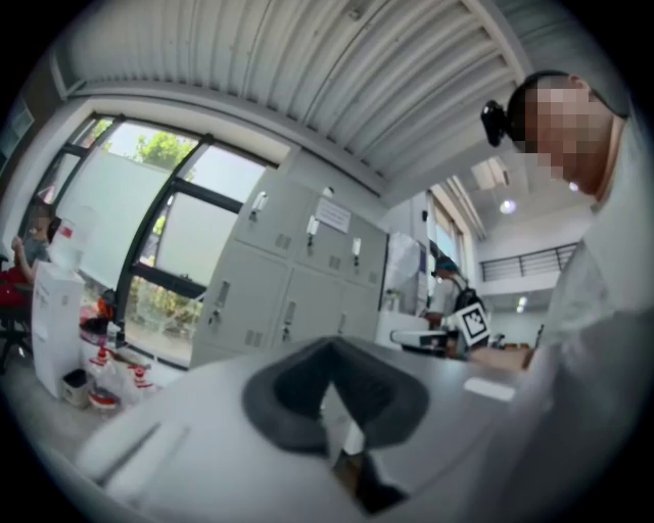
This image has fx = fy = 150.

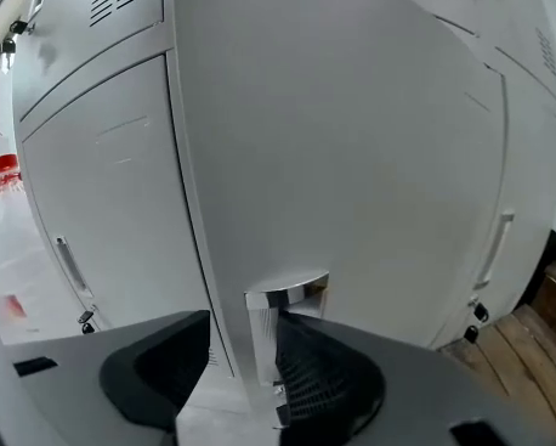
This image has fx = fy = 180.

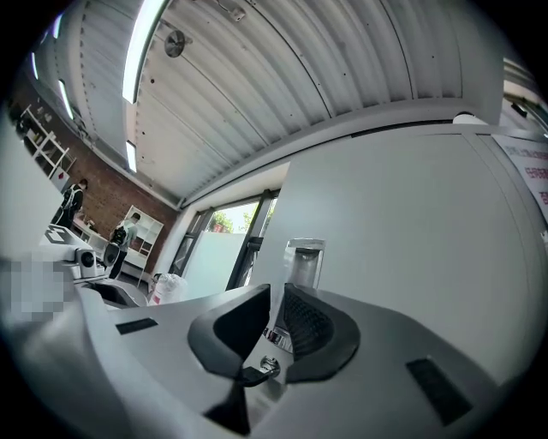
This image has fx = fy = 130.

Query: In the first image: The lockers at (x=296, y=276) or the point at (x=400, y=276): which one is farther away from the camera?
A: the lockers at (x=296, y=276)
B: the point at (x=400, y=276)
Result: B
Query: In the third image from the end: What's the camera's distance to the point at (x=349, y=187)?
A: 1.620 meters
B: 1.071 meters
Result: A
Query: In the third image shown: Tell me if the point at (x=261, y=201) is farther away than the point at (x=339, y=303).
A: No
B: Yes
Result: B
